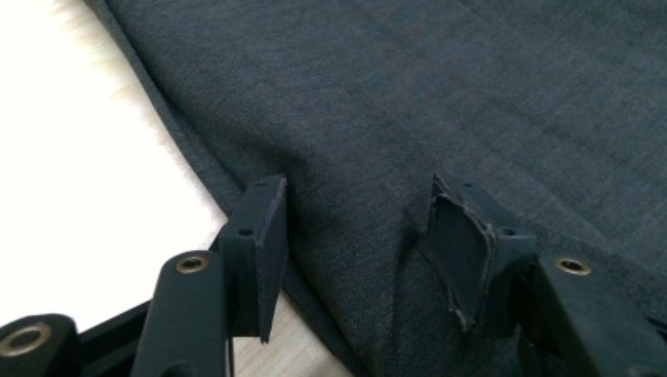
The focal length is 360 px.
Which is the closer of the two, the point at column 477, row 316 or the cloth at pixel column 436, row 87? the point at column 477, row 316
Depth reading at the point at column 330, row 94? 14.3 centimetres
Give me the depth of the point at column 629, row 221. 11.5 centimetres
Compute the depth of the point at column 522, row 122 in camera coordinates. 14.8 centimetres
I'm trying to figure out if the point at column 207, row 52 or the point at column 324, row 304 is closer to the camera. Which? the point at column 324, row 304
What's the depth to the point at column 304, row 349? 10.4 centimetres
what is distance between the point at column 477, row 316 and the cloth at pixel column 436, row 87 11.0 centimetres
